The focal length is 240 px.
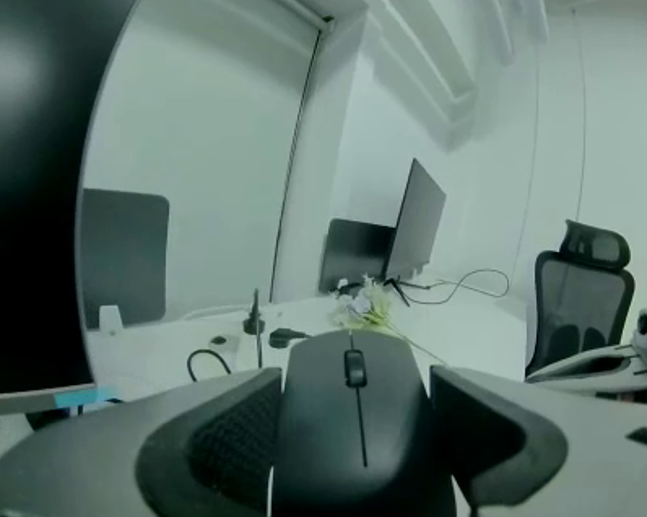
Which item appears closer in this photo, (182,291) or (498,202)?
(182,291)

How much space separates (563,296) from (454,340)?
22.48 inches

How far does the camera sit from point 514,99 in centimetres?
107.7

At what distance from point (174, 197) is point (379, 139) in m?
0.753

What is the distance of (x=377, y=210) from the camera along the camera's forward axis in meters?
1.004

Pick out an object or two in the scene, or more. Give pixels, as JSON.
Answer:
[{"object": "black computer mouse", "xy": [360, 488]}]

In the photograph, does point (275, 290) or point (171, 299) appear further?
point (275, 290)

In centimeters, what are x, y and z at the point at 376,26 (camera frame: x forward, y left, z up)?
(66.7, -16.9, 84.0)

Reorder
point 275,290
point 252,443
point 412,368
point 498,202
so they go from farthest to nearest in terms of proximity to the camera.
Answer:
point 498,202
point 275,290
point 412,368
point 252,443

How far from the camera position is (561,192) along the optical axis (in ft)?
3.190

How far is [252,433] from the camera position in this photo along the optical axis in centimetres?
6.9

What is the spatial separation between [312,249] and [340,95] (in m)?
0.521

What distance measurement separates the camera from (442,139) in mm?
1300

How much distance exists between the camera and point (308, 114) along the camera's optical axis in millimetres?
814

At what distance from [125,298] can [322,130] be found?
720 millimetres

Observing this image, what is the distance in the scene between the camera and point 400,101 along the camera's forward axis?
3.033ft

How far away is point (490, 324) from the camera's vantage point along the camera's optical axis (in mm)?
714

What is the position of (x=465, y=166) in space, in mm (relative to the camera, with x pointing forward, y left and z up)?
(1330, -887, 582)
